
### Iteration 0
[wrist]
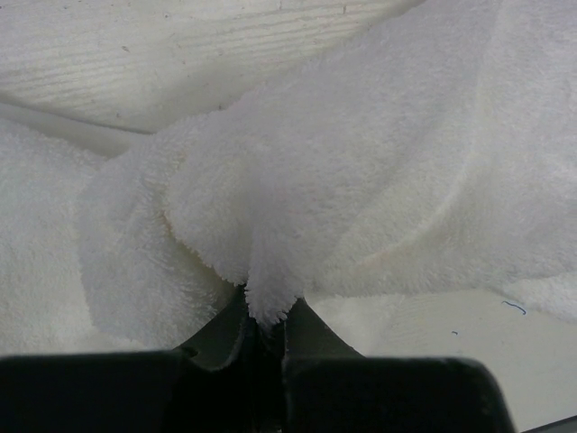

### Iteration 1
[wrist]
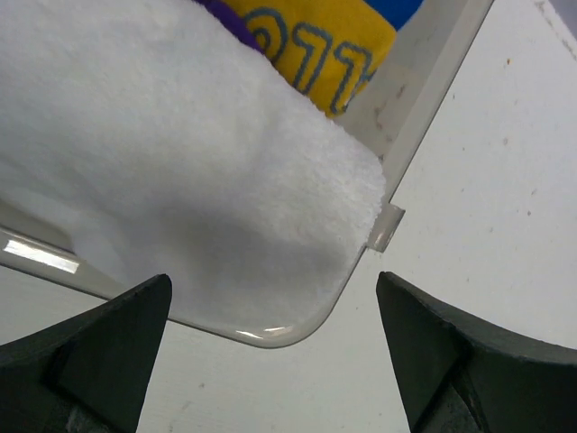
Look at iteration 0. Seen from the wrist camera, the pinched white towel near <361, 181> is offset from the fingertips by 39 mm right.
